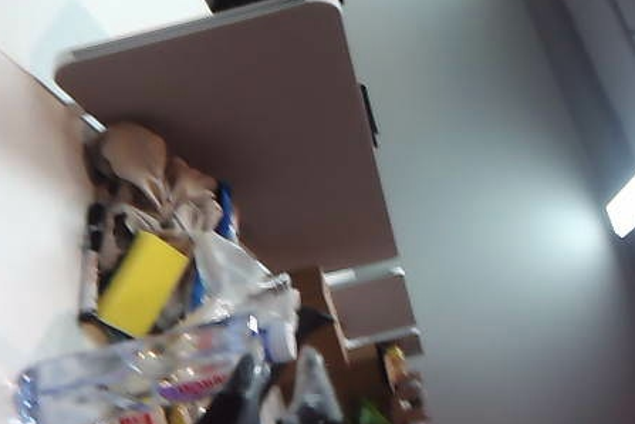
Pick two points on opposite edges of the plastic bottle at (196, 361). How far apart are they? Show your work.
True span ≈ 23.9 cm
Edges: (18, 404), (293, 339)
Span in pixels = √((293 - 18)² + (404 - 339)²) = 283 px
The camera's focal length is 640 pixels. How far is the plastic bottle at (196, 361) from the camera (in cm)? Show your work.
Distance = focal length × true span / span in pixels = 640 × 23.9 / 283 = 54.0 cm
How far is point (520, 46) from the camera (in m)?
5.389
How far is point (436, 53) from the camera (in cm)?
545.4
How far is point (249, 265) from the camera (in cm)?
80.9
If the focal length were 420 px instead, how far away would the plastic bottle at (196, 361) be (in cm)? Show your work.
Distance = focal length × true span / span in pixels = 420 × 23.9 / 283 = 35.5 cm
